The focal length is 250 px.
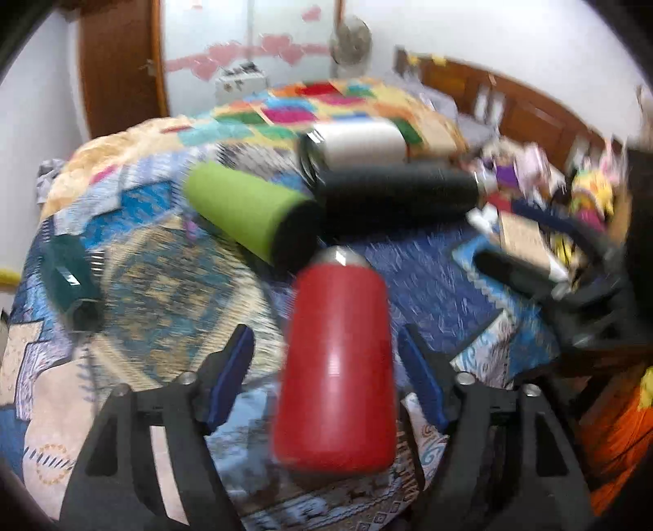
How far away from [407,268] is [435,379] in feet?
0.51

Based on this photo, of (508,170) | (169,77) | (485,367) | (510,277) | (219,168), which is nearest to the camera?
(510,277)

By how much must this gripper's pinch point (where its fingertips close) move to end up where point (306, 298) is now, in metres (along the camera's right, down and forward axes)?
(-0.011, -0.016, -0.002)

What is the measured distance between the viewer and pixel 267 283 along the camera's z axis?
20.1cm

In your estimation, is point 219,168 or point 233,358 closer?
point 233,358

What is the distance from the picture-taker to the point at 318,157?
0.27m

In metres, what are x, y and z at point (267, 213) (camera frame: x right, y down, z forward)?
(-0.043, -0.036, 0.176)

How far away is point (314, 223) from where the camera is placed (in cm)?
20.5

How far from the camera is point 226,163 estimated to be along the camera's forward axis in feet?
1.53

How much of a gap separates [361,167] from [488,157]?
3.232 feet

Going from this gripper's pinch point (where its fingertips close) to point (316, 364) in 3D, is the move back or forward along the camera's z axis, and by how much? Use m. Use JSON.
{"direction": "back", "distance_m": 0.033}

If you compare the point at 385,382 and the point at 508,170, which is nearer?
the point at 385,382

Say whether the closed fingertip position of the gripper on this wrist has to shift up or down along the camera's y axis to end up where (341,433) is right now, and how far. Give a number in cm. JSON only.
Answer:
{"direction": "down", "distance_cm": 2.5}

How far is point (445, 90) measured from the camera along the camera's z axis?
1080 millimetres

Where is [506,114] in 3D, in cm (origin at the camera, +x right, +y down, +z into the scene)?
(88.9, -73.7, 84.1)

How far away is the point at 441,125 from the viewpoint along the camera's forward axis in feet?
2.72

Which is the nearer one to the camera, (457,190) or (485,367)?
(485,367)

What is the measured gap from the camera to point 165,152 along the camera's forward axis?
414 millimetres

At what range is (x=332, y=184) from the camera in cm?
21.0

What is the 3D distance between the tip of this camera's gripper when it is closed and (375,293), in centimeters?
3.2

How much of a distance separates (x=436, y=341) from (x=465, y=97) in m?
1.44

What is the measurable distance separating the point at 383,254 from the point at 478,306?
10.2cm

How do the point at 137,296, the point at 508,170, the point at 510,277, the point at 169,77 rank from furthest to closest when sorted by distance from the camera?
1. the point at 169,77
2. the point at 508,170
3. the point at 137,296
4. the point at 510,277

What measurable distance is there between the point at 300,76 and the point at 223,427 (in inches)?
91.77

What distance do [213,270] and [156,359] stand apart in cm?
9.5

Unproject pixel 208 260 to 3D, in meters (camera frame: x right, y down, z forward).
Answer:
(-0.112, -0.003, 0.218)

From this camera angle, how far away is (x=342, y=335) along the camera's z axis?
10.7 cm
